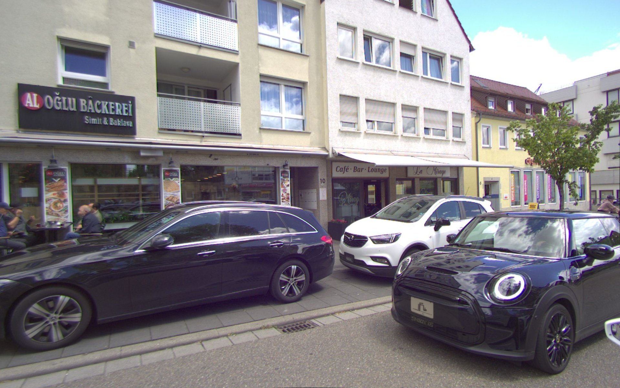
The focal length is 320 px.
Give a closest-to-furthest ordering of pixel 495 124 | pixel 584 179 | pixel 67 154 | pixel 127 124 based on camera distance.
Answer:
1. pixel 67 154
2. pixel 127 124
3. pixel 495 124
4. pixel 584 179

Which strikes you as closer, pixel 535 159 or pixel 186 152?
pixel 186 152

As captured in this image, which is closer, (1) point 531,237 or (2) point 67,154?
(1) point 531,237

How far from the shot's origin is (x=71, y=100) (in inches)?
312

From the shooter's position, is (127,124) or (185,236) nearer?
(185,236)

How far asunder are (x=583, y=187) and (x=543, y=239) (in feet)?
114

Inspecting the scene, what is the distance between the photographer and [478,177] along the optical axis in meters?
22.9

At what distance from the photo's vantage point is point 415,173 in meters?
14.8

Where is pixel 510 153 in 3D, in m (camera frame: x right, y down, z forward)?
(15.46, -3.19, 24.83)

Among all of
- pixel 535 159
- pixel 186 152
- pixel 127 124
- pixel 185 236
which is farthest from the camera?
pixel 535 159

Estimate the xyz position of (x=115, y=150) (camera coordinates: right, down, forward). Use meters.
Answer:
(-5.24, -1.18, 8.48)

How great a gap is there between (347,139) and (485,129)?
16.3 meters

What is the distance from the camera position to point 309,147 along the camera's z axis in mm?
11726

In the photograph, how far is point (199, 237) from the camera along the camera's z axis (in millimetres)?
5370

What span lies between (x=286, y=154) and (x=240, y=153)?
1700 mm

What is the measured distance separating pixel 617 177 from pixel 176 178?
44964 millimetres

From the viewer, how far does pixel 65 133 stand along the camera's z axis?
25.8ft

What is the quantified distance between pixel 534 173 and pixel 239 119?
87.2 ft

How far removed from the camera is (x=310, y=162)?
463 inches

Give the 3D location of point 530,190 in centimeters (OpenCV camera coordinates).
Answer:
(1795, -45, 2614)

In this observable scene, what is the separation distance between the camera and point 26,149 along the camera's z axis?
754 centimetres

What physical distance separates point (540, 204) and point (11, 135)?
3274 centimetres

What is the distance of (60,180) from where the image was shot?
7.86m
